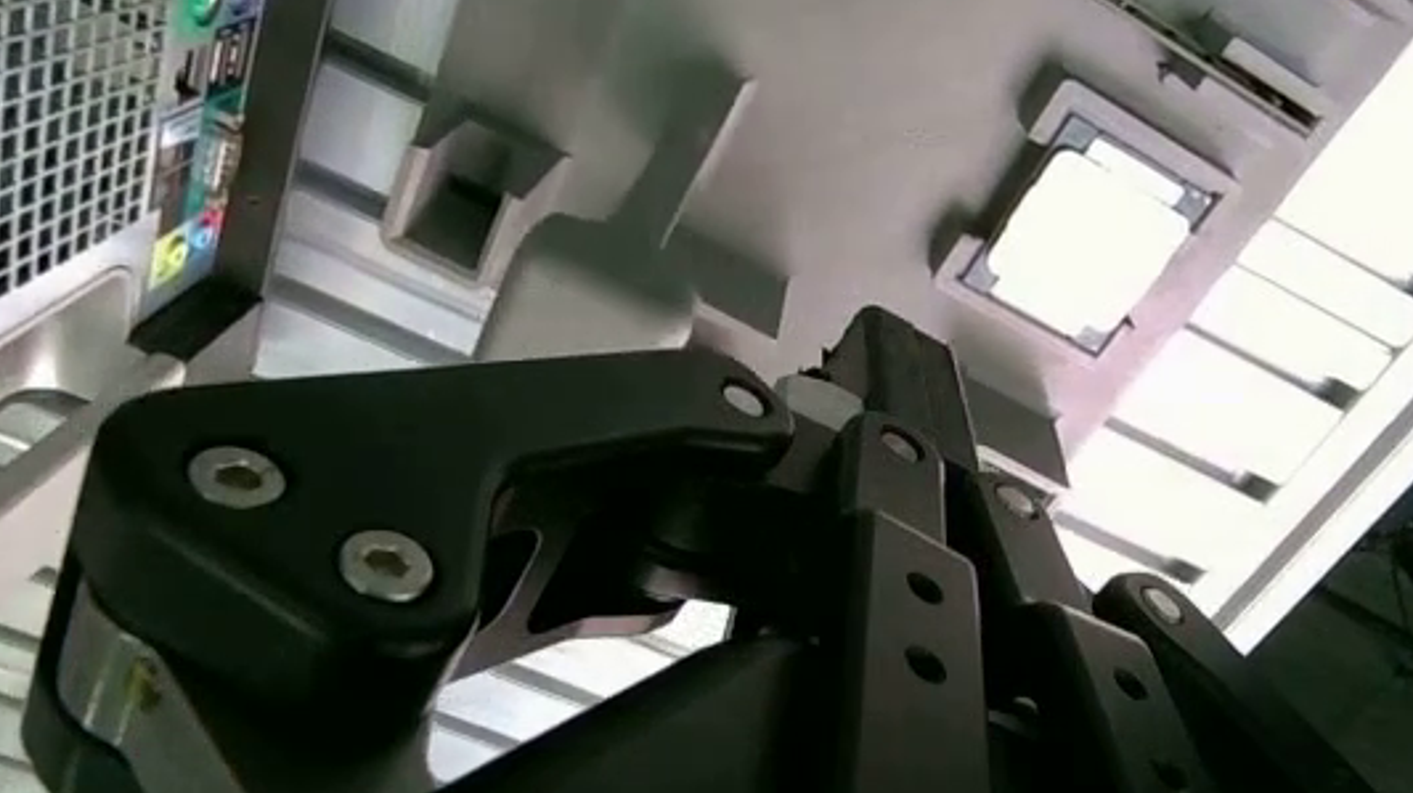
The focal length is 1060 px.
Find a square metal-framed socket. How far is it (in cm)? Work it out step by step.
Position in the image: (1098, 168)
Opposite edges: (1020, 333), (1152, 127)
Size in the image = sqrt((1152 - 1020)^2 + (333 - 127)^2) = 245 px
Physical size: about 6.4 cm
Distance from the camera = focal length * physical size / size in the image = 1060 * 6.4 / 245 = 27.7 cm
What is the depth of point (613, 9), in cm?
27.1
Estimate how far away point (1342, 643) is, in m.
1.440
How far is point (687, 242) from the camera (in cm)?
29.9
